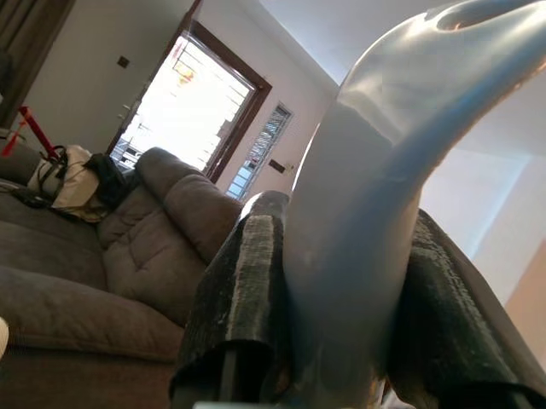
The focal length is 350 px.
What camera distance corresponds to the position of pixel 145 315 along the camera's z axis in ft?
3.00

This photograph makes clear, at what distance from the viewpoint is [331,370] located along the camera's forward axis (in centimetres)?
6.1

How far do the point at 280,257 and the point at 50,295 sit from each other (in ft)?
3.03

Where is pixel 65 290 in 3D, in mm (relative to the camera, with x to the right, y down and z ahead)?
(-509, 223, 846)

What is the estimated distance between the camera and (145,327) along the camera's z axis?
88.1cm

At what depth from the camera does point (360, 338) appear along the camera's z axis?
0.06 m

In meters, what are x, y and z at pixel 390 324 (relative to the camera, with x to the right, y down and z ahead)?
(0.020, 0.021, 0.059)

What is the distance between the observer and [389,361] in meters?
0.06

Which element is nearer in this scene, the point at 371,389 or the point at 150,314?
the point at 371,389

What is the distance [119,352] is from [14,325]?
0.23m

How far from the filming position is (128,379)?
0.85 metres

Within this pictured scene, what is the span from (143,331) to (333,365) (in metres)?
0.93

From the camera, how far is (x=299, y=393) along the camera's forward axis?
61 millimetres

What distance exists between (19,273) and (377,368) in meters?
1.00

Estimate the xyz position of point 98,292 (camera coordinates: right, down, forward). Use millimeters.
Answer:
(-463, 248, 917)

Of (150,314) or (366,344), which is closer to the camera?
(366,344)

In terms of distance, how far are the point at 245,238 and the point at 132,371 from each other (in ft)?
3.15

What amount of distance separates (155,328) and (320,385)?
37.16 inches

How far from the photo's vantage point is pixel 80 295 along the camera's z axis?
852 mm

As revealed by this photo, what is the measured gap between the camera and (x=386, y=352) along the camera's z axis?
6.2cm
